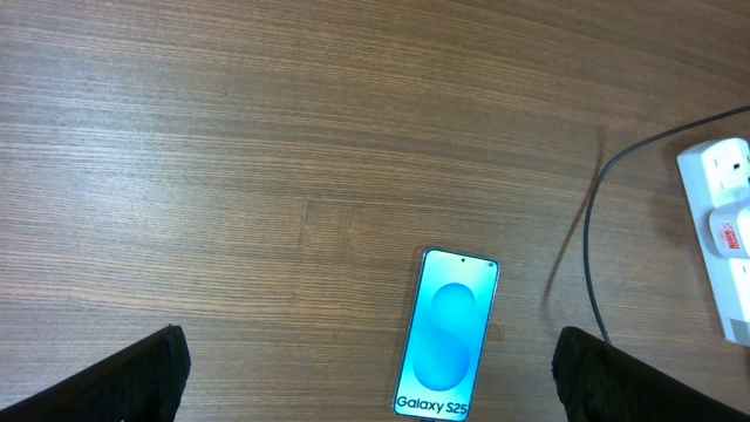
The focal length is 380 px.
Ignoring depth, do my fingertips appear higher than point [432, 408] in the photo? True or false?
True
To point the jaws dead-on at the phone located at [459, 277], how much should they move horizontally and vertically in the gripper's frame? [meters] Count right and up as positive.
[+0.073, -0.122]
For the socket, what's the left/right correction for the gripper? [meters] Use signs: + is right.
+0.319
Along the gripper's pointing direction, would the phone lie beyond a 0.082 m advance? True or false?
True
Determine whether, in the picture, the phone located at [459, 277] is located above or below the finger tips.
Above
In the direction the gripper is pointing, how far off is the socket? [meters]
0.267
